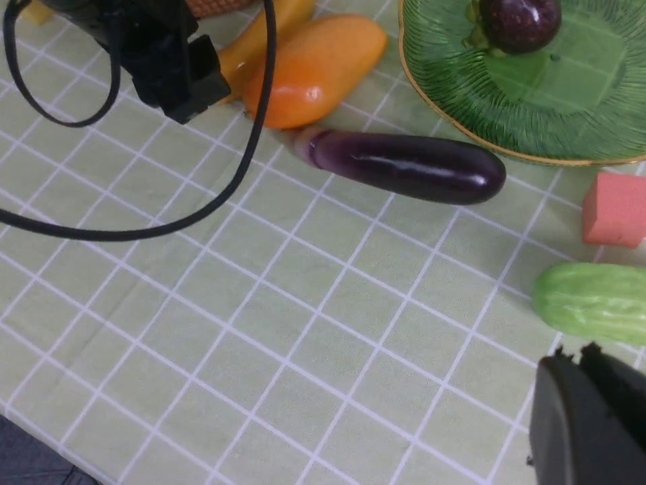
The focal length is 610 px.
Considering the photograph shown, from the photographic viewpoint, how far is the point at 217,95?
39.3 centimetres

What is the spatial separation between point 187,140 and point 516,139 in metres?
0.26

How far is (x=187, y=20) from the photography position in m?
0.36

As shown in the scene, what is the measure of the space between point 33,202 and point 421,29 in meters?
0.33

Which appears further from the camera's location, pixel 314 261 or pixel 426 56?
pixel 426 56

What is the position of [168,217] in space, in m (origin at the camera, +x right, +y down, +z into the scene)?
(-0.115, -0.018, 0.460)

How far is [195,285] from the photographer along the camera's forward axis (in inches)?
17.04

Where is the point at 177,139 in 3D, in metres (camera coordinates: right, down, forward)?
(-0.116, -0.082, 0.492)

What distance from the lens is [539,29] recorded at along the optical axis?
44.4 cm

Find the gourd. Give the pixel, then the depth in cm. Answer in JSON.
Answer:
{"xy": [639, 305], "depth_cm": 34.7}

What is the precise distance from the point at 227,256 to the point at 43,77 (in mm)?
249

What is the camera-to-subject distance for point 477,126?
461mm

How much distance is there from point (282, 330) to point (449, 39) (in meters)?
0.27

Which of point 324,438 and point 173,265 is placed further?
point 173,265

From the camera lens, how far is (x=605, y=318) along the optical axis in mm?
351

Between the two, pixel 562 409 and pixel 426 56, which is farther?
pixel 426 56

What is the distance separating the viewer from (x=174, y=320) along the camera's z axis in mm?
423

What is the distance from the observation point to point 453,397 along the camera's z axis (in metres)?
0.38
